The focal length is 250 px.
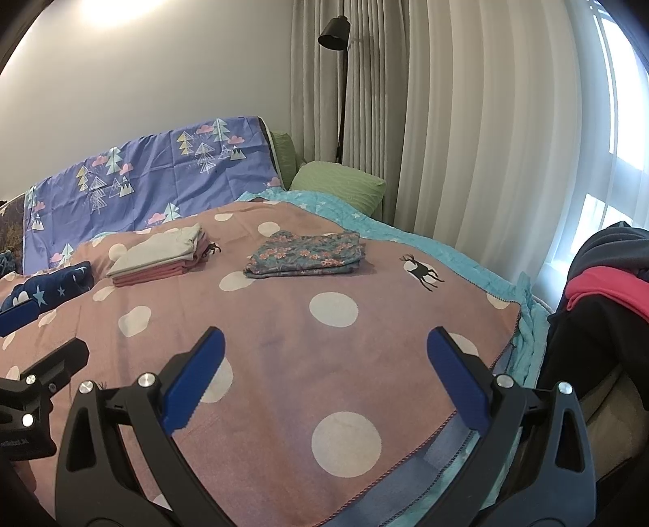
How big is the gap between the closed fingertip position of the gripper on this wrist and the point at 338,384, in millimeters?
154

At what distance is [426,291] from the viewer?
397mm

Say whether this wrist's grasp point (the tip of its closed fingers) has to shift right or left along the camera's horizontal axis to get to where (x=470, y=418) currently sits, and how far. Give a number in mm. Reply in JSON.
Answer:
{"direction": "right", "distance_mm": 50}

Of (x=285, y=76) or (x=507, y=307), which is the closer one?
(x=507, y=307)

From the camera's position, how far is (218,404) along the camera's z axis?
21.5 centimetres

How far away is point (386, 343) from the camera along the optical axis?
29.8cm

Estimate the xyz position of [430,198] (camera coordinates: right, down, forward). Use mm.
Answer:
(422, -240, 917)

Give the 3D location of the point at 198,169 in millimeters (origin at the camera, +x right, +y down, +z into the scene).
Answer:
(-607, -424, 1038)

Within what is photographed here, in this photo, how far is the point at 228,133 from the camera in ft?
3.637

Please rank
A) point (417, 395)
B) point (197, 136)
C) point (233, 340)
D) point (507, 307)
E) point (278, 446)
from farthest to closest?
1. point (197, 136)
2. point (507, 307)
3. point (233, 340)
4. point (417, 395)
5. point (278, 446)

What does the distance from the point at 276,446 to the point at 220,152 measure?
1239mm

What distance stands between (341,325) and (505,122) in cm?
79.0

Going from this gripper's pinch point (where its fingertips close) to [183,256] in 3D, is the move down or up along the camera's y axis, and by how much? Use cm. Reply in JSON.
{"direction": "up", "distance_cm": 4.0}

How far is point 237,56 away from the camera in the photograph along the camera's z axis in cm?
106.7

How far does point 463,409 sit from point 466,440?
0.691ft

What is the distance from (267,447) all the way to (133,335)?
26.6 cm

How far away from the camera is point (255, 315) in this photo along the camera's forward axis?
1.078 feet

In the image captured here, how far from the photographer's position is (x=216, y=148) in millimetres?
1080

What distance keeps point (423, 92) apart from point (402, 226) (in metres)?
0.586

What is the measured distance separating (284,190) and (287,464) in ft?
4.013

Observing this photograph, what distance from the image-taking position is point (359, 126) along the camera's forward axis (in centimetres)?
101.9

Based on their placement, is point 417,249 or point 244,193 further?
point 244,193

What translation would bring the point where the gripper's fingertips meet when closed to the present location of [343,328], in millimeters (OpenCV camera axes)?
(23, 55, 186)

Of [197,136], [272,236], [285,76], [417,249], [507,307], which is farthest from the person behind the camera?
[285,76]

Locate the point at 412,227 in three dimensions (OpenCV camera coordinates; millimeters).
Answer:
(376, -131, 1026)

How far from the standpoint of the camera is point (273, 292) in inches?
14.72

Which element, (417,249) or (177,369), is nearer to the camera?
(177,369)
